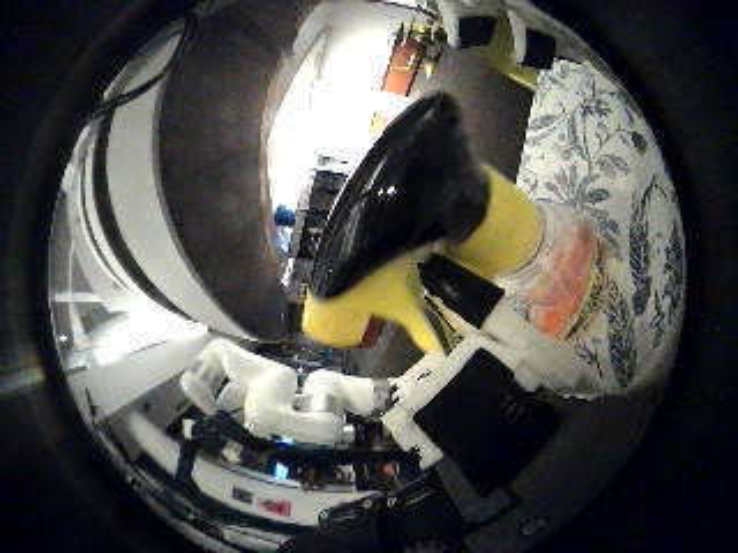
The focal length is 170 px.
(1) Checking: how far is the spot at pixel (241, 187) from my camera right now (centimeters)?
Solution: The spot at pixel (241, 187) sits about 183.4 cm away.
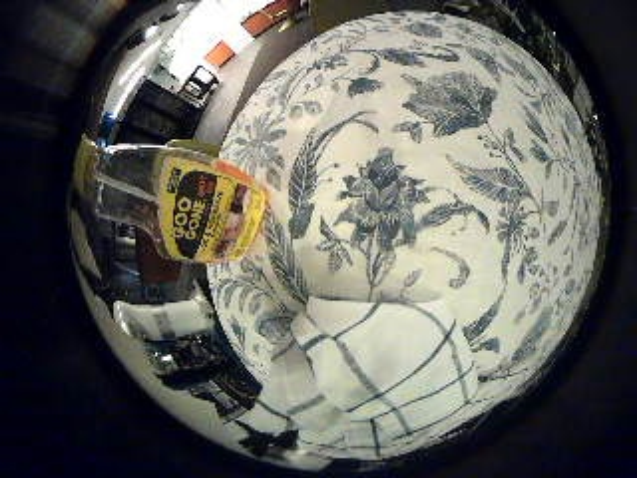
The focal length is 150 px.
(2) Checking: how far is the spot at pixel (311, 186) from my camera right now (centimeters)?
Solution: The spot at pixel (311, 186) sits about 14.0 cm away.
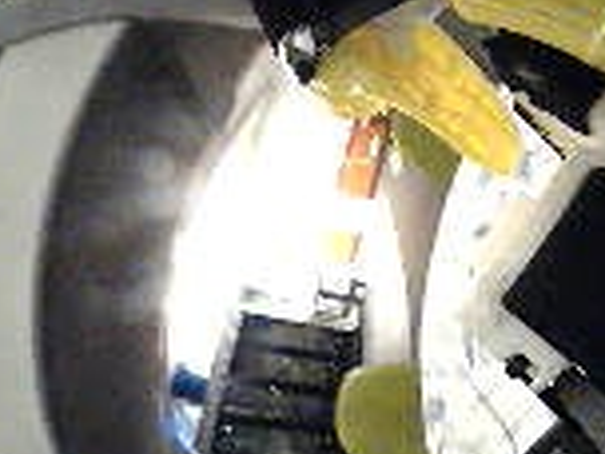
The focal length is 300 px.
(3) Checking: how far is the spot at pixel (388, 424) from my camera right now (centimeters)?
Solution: The spot at pixel (388, 424) sits about 95.2 cm away.
